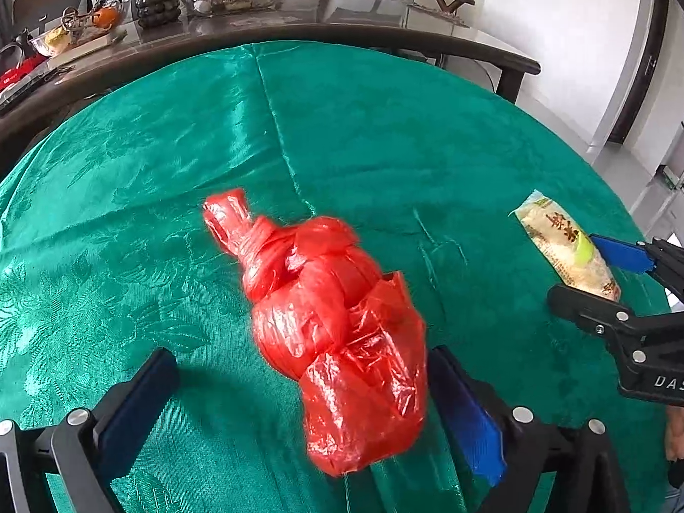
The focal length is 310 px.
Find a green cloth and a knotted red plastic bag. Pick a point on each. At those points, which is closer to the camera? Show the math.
Green cloth: at (91, 261), depth ≈ 13.9 cm
Knotted red plastic bag: at (337, 325), depth ≈ 7.9 cm
Compare the depths: 7.9 < 13.9
Closer to the camera: knotted red plastic bag
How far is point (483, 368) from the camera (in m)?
0.109
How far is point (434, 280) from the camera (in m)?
0.134
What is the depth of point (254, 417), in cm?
10.0
